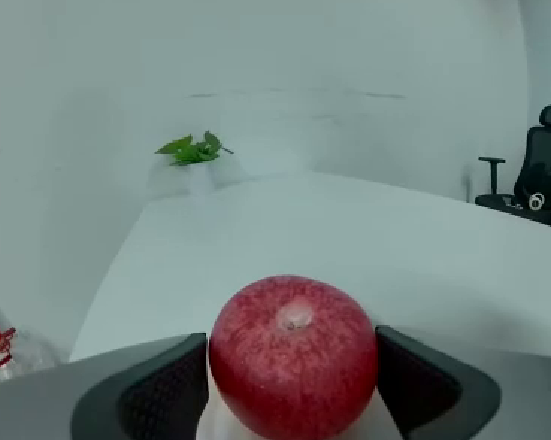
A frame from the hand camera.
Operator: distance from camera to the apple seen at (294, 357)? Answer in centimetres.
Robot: Roughly 6.2 centimetres.
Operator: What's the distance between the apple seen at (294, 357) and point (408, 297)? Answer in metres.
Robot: It comes to 0.189 metres.
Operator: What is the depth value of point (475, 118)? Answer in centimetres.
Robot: The depth is 131.5 centimetres.
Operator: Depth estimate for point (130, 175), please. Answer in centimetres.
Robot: That's 66.9 centimetres.
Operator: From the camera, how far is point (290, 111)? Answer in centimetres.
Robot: Point (290, 111) sits about 81.7 centimetres away.
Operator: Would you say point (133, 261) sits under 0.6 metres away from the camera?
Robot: yes
